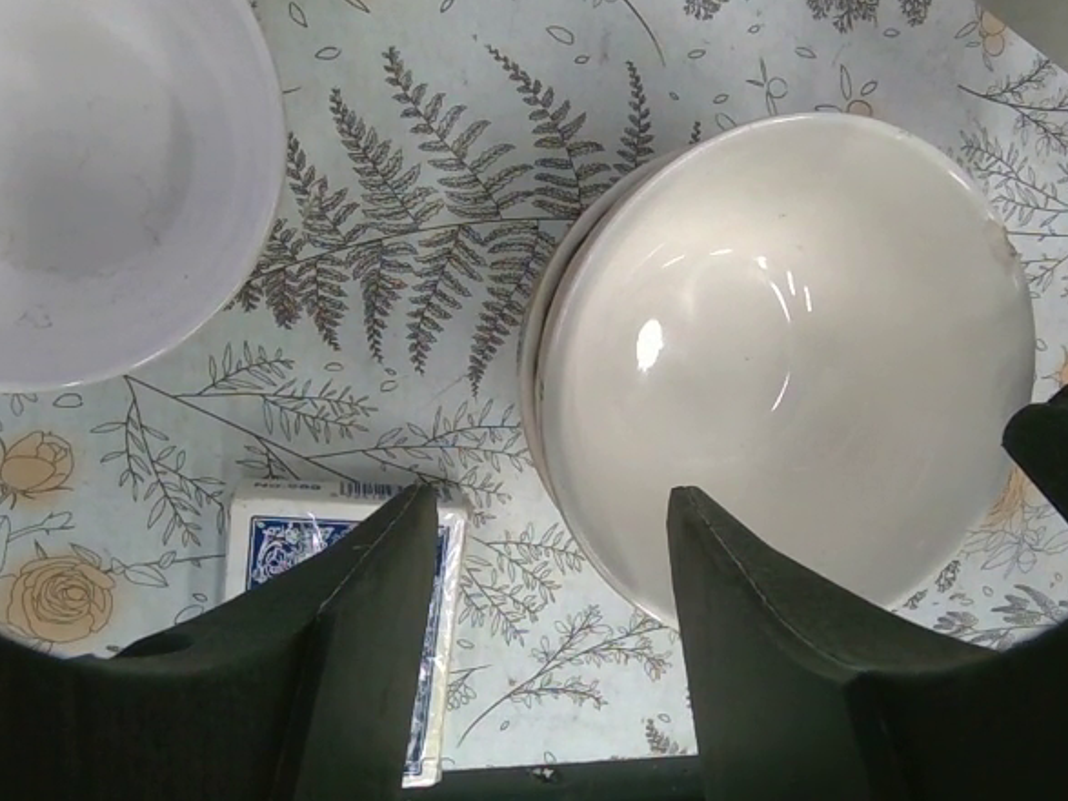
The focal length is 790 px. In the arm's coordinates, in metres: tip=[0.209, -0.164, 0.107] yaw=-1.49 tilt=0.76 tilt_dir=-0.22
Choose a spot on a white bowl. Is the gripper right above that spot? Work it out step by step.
White bowl: at (792, 326)
Going straight down, the gripper lands at: (544, 480)
Offset right in the picture ≈ 0.082 m
Offset up in the picture ≈ 0.026 m
Picture right, in the arm's axes = (cos(yaw), sin(yaw)) = (cos(-1.49), sin(-1.49)) = (0.081, -0.997)
Picture up, in the arm's axes = (-sin(yaw), cos(yaw)) = (0.997, 0.081)
Move = offset right × picture right + offset up × picture up = 0.082 × (0.081, -0.997) + 0.026 × (0.997, 0.081) = (0.033, -0.080) m
Target = tip + move = (0.209, -0.164) + (0.033, -0.080) = (0.242, -0.244) m
Distance to move = √(0.033² + (-0.080)²) = 0.087 m
Lined up (within 0.02 m)? 0.087 ≥ 0.02, so no
